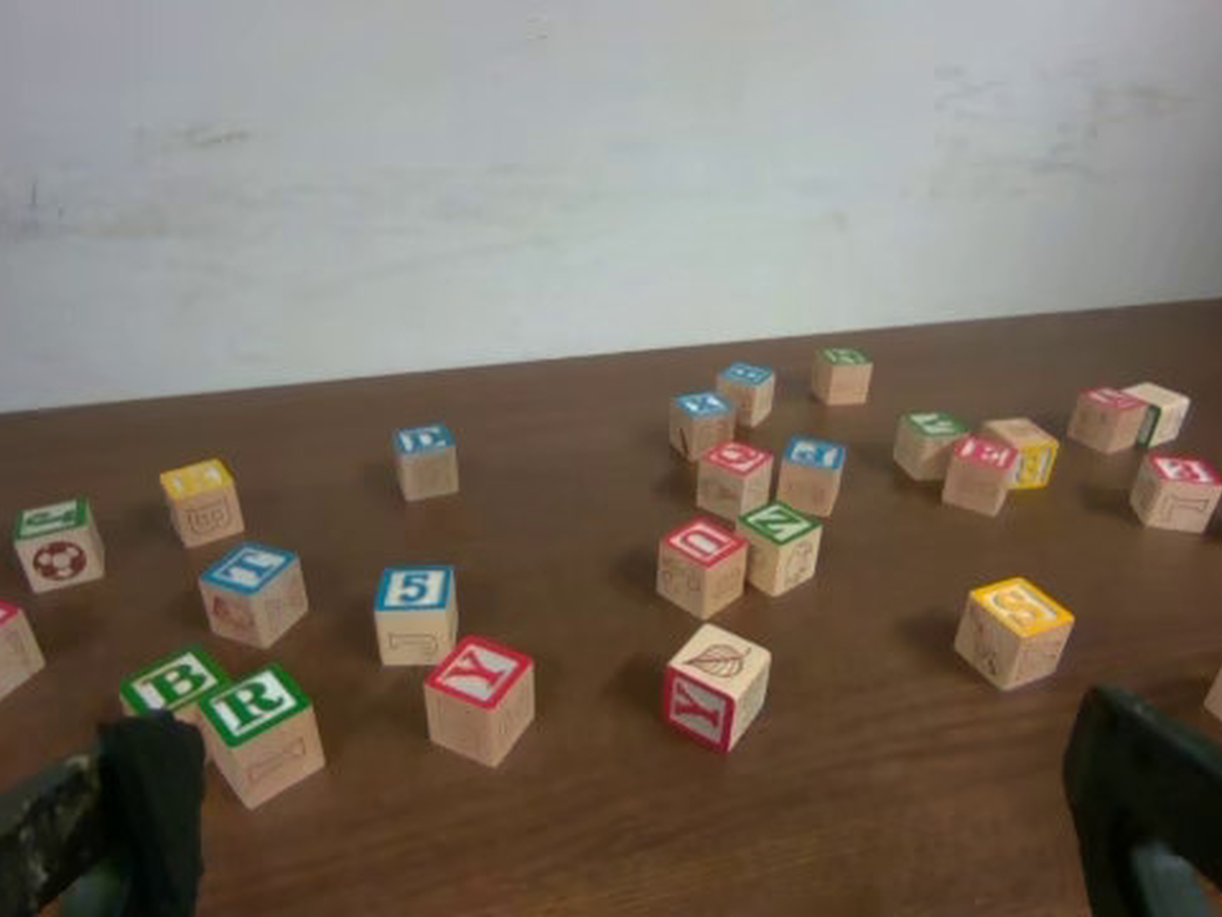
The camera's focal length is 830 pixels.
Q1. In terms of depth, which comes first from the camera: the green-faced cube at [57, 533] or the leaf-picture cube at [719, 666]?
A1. The leaf-picture cube.

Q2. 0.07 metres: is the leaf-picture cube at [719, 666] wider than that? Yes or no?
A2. No.

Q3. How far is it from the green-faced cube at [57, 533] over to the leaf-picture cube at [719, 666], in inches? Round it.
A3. About 12 inches.

